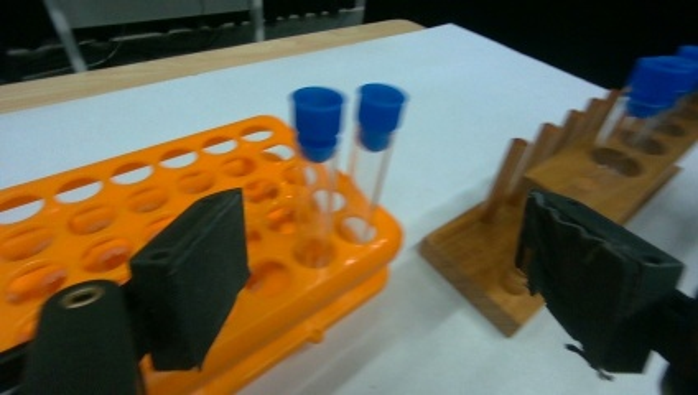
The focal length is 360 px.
Query: For the wooden tube rack @ x=611, y=175 to come late in a sideways sweep across the picture, which side should the sweep start on, right or left?
A: left B: right
Result: A: left
Query: From the viewpoint of someone looking out from the camera, is the wooden tube rack @ x=611, y=175 on their left or right?
A: right B: left
Result: A: right
